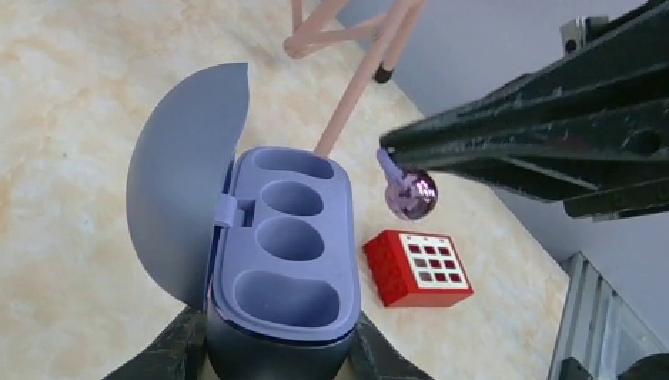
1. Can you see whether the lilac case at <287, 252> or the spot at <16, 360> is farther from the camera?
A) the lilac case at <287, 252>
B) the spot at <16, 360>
B) the spot at <16, 360>
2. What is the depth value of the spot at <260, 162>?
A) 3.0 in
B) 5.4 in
B) 5.4 in
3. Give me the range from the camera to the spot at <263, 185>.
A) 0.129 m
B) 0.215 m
A) 0.129 m
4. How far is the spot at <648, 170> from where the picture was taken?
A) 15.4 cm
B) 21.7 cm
B) 21.7 cm
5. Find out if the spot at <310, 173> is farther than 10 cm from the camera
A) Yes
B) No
A) Yes
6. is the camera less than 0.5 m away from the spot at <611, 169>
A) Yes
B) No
A) Yes
